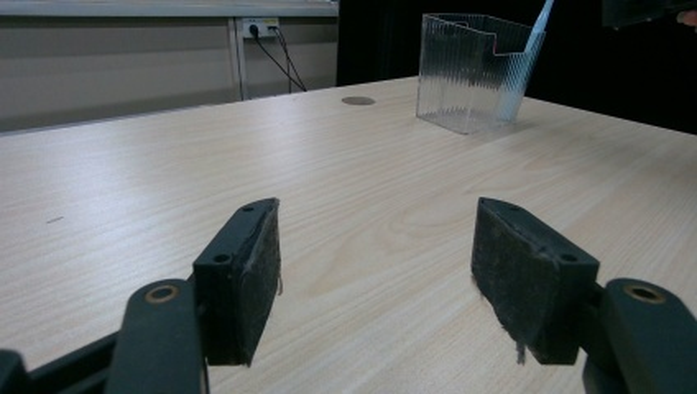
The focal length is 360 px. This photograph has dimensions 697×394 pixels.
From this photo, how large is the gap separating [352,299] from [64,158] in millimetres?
288

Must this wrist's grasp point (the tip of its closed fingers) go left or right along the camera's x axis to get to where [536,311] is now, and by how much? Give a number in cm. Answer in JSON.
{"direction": "right", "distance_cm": 2.9}

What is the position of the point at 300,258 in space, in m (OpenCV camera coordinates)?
(-0.028, 0.035, 0.205)

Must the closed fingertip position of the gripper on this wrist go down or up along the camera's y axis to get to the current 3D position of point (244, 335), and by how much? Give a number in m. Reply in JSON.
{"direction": "down", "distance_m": 0.020}

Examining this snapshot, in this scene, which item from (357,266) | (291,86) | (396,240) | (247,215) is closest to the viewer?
(247,215)

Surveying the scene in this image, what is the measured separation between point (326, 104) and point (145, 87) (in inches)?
51.08

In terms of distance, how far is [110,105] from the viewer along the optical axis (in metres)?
1.414

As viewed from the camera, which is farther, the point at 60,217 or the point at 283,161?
the point at 283,161

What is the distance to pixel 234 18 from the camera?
1527 millimetres

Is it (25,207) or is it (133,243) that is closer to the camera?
(133,243)

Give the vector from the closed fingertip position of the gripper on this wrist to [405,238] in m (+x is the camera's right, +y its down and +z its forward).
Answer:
(0.026, 0.019, 0.112)

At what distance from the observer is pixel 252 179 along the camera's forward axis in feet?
0.940

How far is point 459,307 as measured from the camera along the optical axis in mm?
178

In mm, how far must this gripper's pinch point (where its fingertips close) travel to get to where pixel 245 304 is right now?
54

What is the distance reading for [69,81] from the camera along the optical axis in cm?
129.8

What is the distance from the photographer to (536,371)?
5.85 inches

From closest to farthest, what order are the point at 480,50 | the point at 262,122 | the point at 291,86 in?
the point at 480,50, the point at 262,122, the point at 291,86

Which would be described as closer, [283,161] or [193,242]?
[193,242]

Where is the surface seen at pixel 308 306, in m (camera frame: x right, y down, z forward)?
(-0.020, 0.053, 0.173)

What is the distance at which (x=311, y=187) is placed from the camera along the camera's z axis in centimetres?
27.9

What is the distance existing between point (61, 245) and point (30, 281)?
0.031m

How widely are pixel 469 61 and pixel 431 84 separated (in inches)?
2.28

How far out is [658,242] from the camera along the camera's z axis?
0.238 meters

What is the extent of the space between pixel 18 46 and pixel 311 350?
1593 mm

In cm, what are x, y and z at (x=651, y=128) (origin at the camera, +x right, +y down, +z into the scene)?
(38.9, -8.8, 45.5)

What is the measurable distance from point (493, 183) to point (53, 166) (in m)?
0.365

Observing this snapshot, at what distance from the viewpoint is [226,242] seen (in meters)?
0.076
